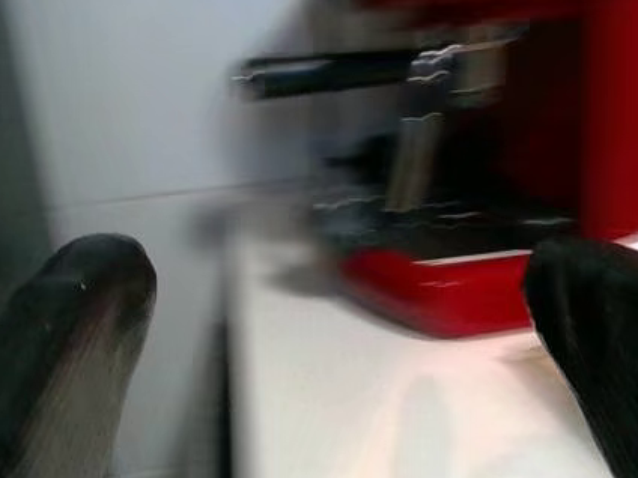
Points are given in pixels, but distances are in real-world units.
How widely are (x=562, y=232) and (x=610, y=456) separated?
11.65 inches

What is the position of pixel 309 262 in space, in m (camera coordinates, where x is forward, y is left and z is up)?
(0.472, 0.007, -0.018)

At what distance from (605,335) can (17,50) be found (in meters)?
0.501

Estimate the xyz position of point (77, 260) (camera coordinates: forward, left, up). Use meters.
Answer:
(0.082, 0.033, -0.003)

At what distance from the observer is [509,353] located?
1.088ft

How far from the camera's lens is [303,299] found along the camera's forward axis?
0.409 metres

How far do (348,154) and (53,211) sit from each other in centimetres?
25.8

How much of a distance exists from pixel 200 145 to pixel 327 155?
0.359 feet

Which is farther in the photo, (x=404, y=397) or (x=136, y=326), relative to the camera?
(x=404, y=397)

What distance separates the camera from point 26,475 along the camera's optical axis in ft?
0.203

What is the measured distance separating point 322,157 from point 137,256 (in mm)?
446

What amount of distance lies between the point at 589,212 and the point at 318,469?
0.690ft

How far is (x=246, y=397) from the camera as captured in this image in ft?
1.009

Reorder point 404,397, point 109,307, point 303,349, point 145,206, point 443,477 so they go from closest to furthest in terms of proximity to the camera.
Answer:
1. point 109,307
2. point 443,477
3. point 404,397
4. point 303,349
5. point 145,206

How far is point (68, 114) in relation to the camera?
49.6cm

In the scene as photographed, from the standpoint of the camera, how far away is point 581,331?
0.298 feet

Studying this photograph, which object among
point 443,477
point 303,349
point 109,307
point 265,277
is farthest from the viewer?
point 265,277

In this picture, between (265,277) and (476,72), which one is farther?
(265,277)

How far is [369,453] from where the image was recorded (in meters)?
0.262

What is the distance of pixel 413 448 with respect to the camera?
0.264 m

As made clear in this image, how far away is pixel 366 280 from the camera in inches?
14.52

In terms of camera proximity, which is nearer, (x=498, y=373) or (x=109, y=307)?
(x=109, y=307)

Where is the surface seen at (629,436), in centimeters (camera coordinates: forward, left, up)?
(8.0, -3.9, -2.5)
